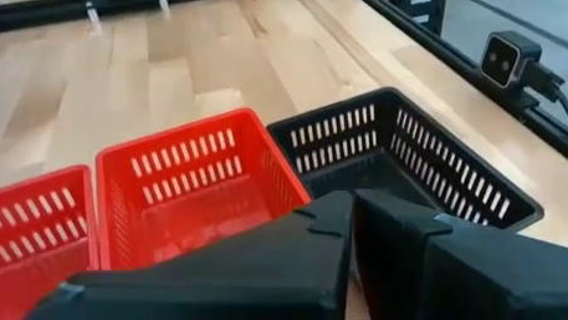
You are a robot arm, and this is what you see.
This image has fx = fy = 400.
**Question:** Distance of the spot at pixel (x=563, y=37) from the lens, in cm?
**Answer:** Approx. 209.9 cm

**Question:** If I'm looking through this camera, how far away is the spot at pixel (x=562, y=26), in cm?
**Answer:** Approx. 220.5 cm

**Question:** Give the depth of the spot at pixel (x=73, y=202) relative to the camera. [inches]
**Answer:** Approx. 11.5 in

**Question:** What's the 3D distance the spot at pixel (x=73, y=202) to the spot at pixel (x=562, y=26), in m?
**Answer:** Approx. 2.744 m

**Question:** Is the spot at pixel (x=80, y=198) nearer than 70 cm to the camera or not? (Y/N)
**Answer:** Y

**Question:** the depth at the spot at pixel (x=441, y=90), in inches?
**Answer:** Approx. 16.7 in

